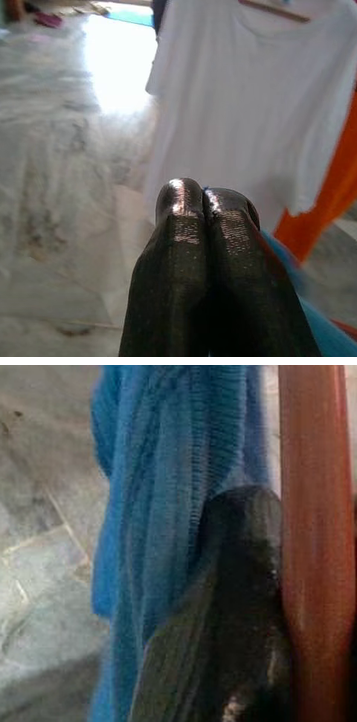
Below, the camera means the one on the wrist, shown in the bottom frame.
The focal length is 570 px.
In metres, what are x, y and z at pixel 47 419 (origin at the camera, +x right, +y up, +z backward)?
(-0.189, 0.183, -0.862)

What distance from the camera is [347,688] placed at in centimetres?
6.1

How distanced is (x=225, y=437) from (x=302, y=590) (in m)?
0.043

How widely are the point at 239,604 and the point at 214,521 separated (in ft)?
0.063

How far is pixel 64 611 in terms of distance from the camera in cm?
77.9

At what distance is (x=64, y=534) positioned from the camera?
31.91 inches

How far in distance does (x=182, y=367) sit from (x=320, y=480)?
1.86 inches

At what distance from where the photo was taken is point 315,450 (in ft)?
0.209

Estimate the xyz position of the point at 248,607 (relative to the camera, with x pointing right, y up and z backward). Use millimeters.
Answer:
(7, -7, -61)

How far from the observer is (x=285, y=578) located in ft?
0.207

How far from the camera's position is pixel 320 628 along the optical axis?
61 millimetres

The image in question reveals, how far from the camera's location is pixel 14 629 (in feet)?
2.529

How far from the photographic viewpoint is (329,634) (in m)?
0.061

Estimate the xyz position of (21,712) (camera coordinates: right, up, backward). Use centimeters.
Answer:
(-18.4, -20.2, -74.2)

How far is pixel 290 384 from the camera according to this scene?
2.61 inches
